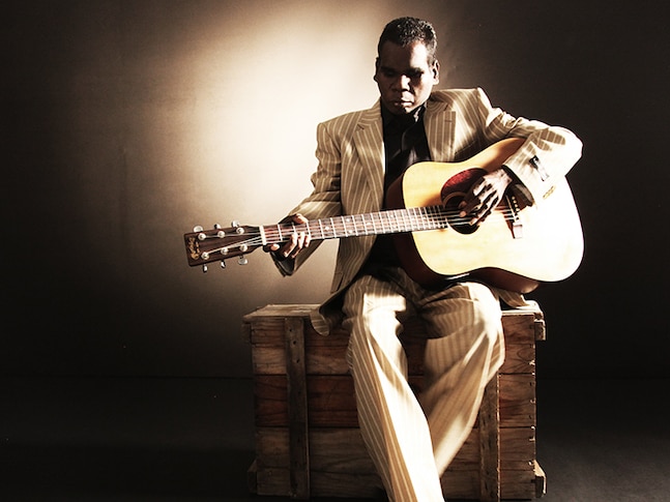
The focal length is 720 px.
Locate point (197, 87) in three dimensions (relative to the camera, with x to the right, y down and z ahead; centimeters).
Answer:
(-73, -87, 385)

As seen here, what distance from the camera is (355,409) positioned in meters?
2.47

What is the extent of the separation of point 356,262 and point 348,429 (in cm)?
57

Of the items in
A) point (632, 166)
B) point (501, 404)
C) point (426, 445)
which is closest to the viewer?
point (426, 445)

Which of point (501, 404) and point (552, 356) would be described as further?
point (552, 356)

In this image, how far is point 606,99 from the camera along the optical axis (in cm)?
360

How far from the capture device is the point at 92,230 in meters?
3.98

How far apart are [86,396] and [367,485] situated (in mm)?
1837

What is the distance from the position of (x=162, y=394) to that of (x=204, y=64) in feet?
5.69

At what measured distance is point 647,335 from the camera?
12.2 ft

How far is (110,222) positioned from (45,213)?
373mm

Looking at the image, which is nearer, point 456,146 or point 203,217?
point 456,146

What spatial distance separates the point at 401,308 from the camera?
2328mm

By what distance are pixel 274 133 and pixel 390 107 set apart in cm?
139

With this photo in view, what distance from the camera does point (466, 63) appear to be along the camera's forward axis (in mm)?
3668

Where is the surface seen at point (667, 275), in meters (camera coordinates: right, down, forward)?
(1.69, 0.13, 3.68)

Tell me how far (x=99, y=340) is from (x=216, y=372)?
2.22 feet

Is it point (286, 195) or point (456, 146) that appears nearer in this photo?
point (456, 146)

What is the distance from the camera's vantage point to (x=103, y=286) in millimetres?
3990

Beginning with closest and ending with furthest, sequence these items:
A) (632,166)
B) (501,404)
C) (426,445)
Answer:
(426,445) → (501,404) → (632,166)

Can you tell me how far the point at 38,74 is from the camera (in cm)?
393

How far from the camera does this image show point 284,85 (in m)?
3.79

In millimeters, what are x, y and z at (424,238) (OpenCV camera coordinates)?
(278, -39, 2266)
